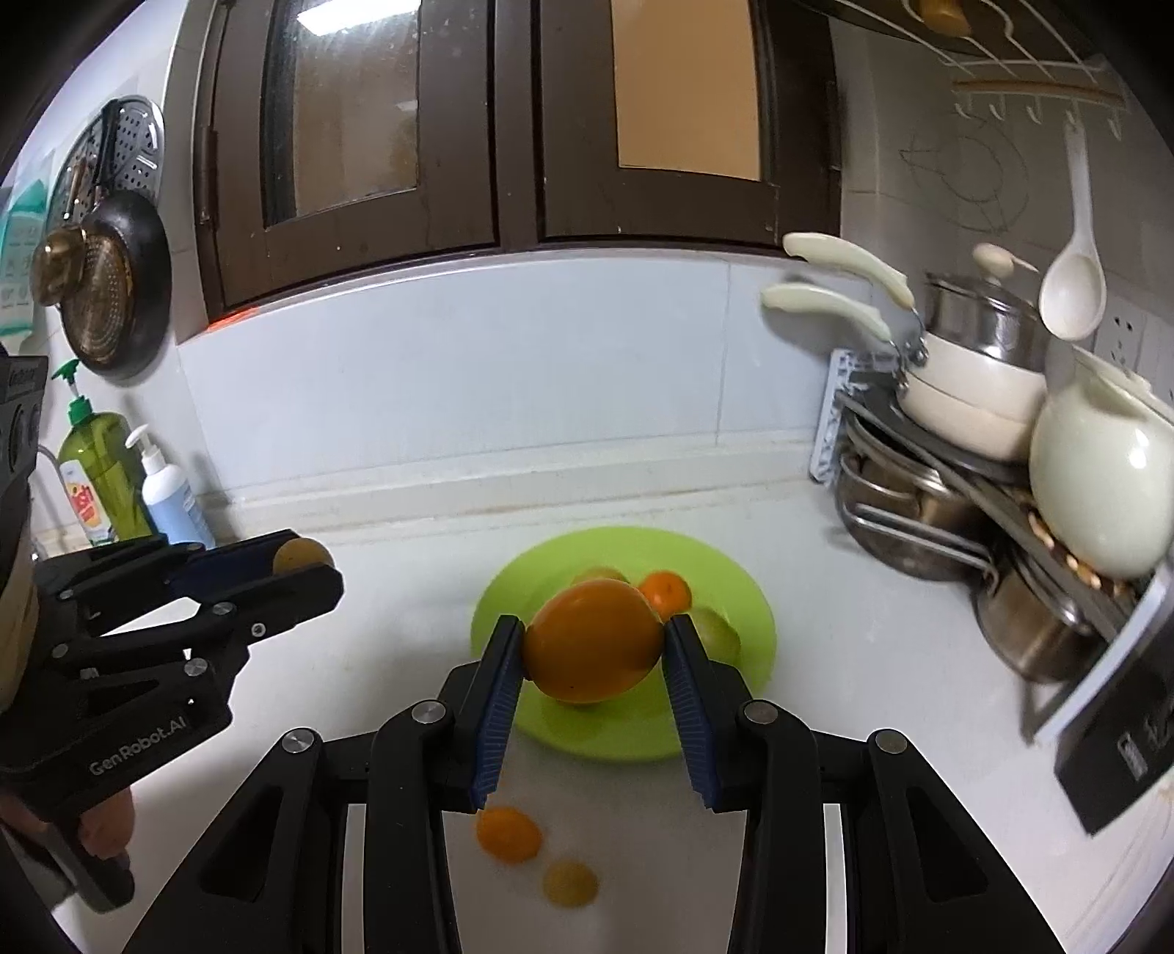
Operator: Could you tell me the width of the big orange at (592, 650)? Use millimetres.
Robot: 37mm
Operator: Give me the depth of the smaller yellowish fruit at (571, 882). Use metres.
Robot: 0.165m
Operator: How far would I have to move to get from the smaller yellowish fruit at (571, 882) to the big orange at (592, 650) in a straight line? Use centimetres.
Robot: 16.2cm
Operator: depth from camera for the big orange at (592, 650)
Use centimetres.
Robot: 10.7cm
